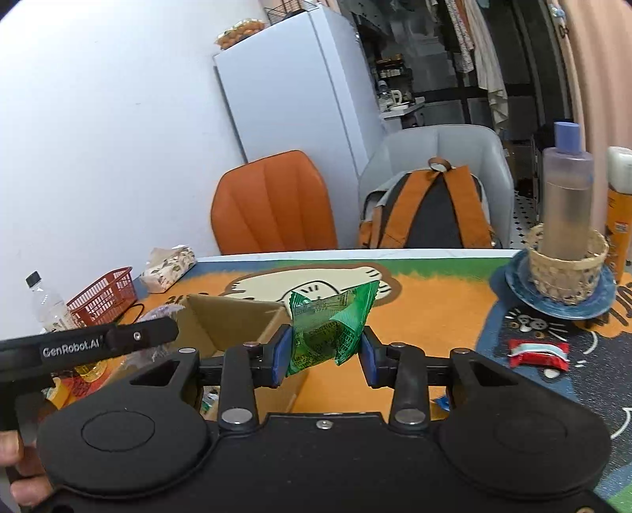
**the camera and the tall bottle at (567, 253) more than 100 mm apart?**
yes

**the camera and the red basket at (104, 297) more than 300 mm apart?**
yes

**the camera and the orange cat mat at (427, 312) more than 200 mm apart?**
yes

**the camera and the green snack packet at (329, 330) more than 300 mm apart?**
no

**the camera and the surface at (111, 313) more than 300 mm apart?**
yes

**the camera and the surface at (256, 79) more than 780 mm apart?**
yes

